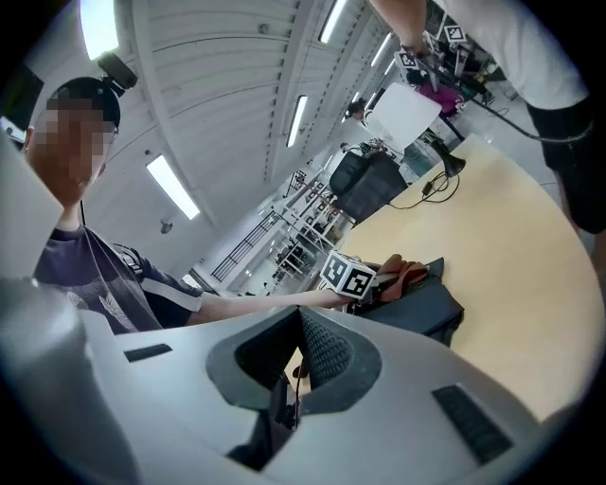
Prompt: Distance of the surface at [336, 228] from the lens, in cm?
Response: 368.8 centimeters

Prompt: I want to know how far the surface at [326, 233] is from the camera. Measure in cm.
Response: 354.2 centimeters

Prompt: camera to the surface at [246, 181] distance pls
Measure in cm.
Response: 308.9 centimeters

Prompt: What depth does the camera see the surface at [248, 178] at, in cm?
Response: 307.5 centimeters

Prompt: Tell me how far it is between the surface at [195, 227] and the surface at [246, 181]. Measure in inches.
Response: 60.0 inches

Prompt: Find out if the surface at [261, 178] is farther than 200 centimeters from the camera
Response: yep

